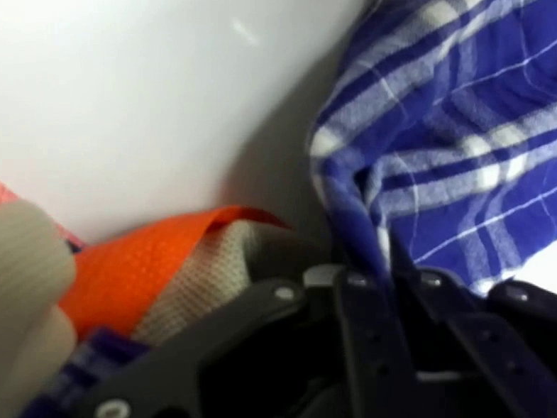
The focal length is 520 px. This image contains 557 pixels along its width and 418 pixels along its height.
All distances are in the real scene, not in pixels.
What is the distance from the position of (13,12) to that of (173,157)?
6.9 centimetres

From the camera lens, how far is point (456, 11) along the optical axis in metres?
0.193

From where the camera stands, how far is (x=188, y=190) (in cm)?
19.8

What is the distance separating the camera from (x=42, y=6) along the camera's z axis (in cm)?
16.1

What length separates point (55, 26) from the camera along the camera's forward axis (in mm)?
164

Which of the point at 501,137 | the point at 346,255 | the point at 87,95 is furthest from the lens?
the point at 501,137

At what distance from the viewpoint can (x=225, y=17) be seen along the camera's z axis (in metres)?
0.187

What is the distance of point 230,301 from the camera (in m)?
0.117

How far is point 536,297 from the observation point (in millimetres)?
120

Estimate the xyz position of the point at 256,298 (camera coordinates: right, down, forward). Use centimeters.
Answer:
(-0.5, 2.0, 11.8)

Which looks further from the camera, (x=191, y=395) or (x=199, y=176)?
(x=199, y=176)

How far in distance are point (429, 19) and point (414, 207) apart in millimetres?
69

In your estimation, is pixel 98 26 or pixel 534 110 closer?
pixel 98 26

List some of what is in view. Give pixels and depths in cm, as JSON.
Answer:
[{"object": "shirt", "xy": [469, 93], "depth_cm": 21.4}]

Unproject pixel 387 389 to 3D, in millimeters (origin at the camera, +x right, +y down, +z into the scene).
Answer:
(17, 29, 84)

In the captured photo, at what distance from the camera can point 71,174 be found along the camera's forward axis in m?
0.177

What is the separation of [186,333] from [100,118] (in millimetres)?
102

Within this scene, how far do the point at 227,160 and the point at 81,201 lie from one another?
5.7cm
